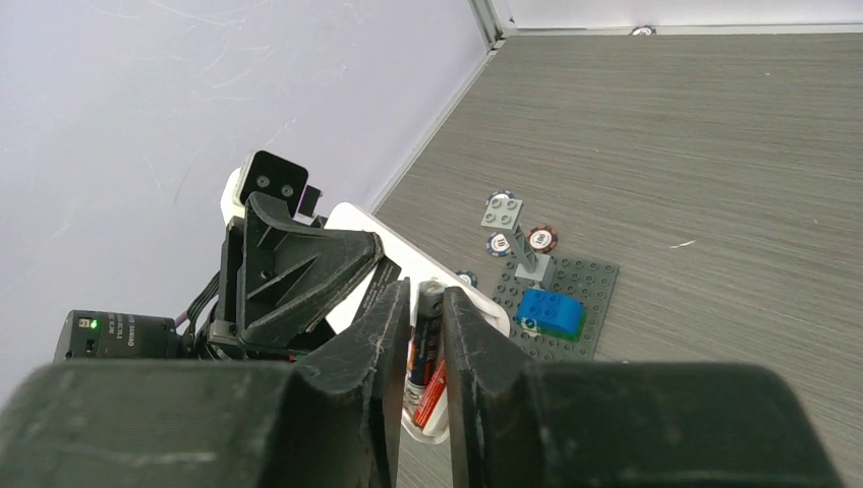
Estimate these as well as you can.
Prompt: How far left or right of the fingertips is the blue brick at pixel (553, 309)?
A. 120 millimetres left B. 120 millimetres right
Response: B.

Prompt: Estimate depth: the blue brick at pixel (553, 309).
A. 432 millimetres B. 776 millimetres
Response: A.

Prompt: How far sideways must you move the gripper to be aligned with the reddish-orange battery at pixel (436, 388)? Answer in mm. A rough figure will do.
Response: 4 millimetres right

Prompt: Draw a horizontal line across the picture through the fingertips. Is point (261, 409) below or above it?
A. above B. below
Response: B.

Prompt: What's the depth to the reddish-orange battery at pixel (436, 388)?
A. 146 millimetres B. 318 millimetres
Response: A.

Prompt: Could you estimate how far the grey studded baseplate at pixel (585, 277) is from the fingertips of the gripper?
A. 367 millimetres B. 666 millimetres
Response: A.

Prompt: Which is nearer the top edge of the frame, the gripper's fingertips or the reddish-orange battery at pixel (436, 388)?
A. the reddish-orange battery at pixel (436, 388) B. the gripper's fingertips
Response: B.

